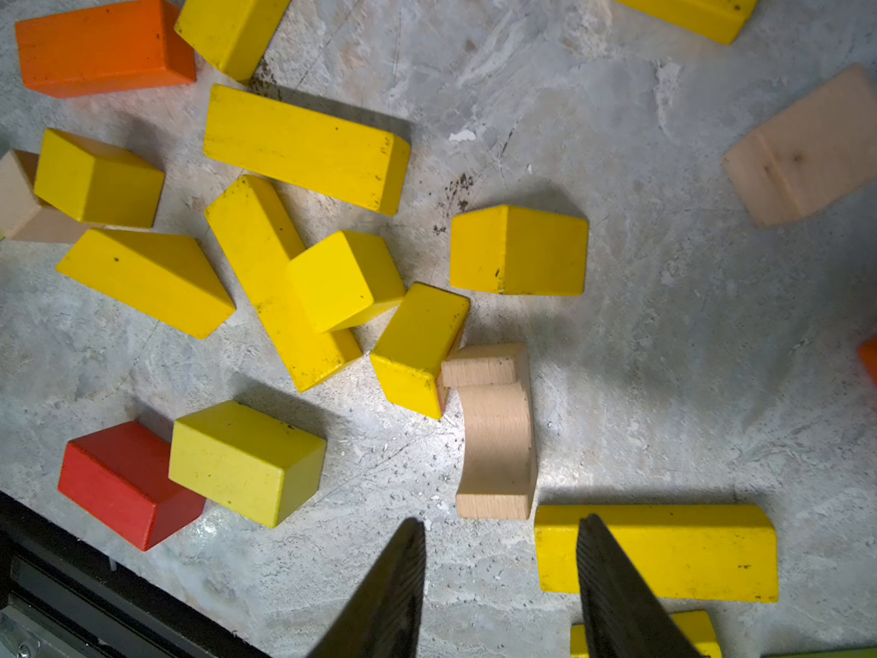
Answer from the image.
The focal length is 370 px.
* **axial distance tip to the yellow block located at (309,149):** 10.5 centimetres
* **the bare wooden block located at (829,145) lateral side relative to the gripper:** Right
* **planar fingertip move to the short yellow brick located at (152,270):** Left by 15.2 centimetres, up by 3.5 centimetres
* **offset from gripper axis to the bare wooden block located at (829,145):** Right by 9.9 centimetres, up by 8.4 centimetres
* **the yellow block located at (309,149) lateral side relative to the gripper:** Left
